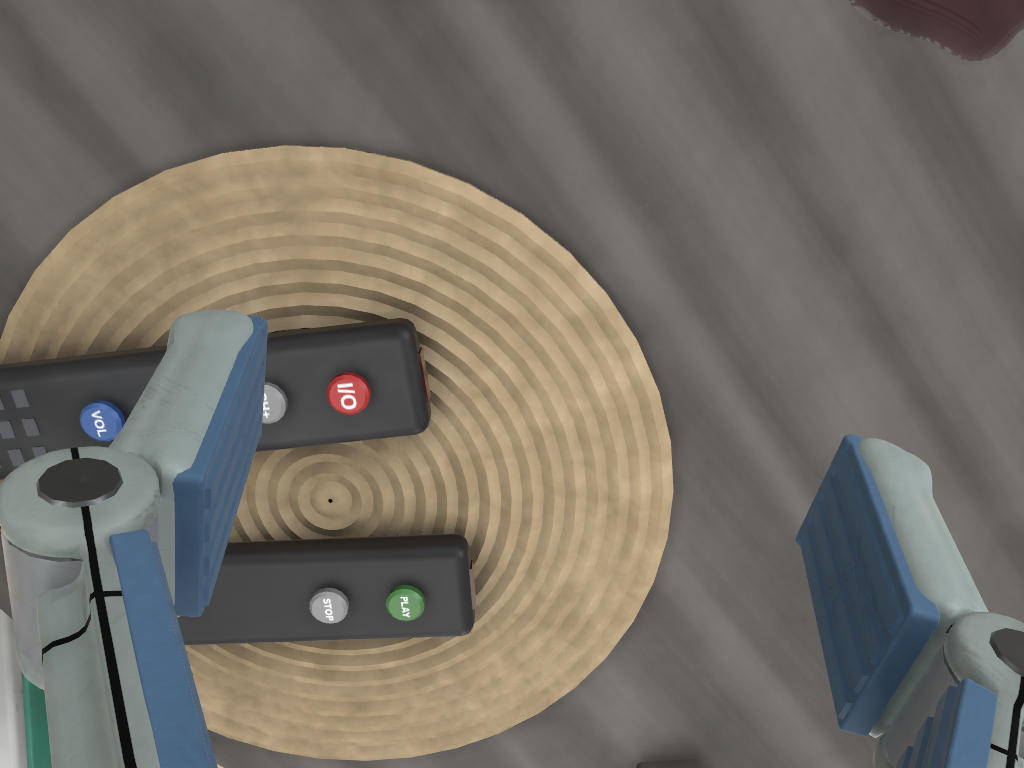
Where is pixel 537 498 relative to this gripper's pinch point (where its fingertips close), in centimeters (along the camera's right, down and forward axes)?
(0.5, 3.7, 21.2)

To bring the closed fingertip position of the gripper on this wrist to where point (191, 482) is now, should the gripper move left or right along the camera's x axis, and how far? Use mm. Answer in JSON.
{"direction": "left", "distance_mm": 41}

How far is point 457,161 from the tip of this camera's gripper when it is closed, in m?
0.193

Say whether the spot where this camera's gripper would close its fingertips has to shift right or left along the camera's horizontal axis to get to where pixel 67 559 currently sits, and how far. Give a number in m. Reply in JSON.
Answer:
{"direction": "left", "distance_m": 0.049}

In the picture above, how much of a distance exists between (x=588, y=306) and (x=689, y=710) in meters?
0.207

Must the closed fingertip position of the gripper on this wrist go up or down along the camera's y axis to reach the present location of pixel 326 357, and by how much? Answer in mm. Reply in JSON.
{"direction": "up", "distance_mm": 21}

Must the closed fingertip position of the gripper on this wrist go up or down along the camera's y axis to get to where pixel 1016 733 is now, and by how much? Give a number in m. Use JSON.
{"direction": "down", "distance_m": 0.023}

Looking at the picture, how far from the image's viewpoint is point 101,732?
66mm

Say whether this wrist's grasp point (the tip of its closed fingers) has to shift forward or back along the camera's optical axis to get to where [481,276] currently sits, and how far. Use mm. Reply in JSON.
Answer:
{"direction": "forward", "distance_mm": 180}

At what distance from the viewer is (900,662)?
0.320 feet

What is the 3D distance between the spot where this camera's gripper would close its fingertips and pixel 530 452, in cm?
20.5

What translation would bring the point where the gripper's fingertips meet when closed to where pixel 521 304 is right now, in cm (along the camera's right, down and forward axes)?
(-0.2, -4.2, 18.3)

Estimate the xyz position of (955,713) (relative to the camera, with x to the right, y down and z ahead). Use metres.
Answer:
(0.045, 0.033, 0.081)

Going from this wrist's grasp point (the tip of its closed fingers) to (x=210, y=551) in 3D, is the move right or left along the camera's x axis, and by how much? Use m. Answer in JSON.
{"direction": "left", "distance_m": 0.042}

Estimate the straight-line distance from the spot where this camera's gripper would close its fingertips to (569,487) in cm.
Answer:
21.4

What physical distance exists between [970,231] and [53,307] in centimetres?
35.0

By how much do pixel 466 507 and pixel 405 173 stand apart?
0.456 ft

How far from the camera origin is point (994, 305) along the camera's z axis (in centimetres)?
31.0

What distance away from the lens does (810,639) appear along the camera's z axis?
14.44 inches

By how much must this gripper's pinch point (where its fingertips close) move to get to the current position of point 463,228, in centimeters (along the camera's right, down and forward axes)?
(-2.4, -6.9, 17.2)
